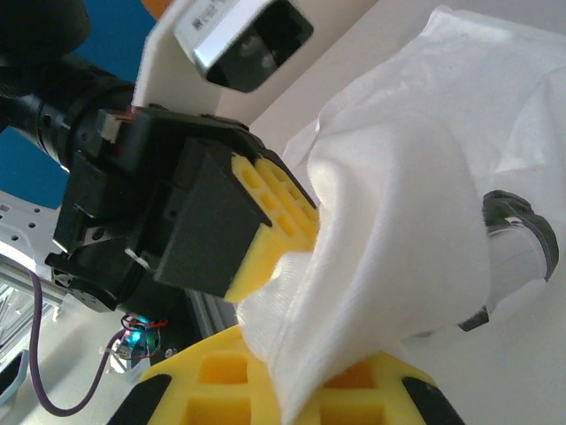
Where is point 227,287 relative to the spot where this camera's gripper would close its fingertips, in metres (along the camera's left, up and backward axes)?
(0.022, 0.005, -0.038)

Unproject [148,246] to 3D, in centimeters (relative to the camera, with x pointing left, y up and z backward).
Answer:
(5.9, -1.5, -15.5)

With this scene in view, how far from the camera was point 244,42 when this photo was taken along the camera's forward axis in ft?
0.429

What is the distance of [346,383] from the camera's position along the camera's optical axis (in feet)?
0.221

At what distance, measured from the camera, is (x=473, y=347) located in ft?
0.717

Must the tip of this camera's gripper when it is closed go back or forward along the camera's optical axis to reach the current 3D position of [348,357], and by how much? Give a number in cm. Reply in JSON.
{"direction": "back", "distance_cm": 3.3}

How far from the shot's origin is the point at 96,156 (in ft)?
0.423

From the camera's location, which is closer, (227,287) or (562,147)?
(227,287)

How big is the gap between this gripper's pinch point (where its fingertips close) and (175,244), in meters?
0.065

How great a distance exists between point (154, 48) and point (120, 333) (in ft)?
1.422

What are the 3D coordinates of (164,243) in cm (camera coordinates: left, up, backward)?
(5.2, -1.4, -15.3)

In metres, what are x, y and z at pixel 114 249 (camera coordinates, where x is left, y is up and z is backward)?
(0.176, -0.039, -0.364)

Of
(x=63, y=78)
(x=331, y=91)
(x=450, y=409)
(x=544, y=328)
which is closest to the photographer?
(x=450, y=409)

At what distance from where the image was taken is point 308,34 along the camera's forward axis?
15.4 centimetres

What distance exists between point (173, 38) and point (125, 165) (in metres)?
0.054

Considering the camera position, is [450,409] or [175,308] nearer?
[450,409]

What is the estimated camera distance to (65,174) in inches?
24.21

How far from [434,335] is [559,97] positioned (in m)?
0.228

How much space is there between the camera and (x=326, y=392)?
5.9 centimetres

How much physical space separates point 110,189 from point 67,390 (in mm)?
494

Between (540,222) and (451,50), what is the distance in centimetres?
30.3

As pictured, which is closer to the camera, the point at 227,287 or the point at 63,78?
the point at 227,287

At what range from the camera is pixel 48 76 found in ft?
0.555

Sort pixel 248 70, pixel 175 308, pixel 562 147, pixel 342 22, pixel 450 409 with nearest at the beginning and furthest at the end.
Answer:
pixel 450 409
pixel 248 70
pixel 562 147
pixel 175 308
pixel 342 22

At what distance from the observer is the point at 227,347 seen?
0.246 feet

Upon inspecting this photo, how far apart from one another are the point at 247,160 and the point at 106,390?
42.5 cm

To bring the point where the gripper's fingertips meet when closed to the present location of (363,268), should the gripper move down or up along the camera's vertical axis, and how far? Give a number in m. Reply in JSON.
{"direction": "up", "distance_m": 0.024}
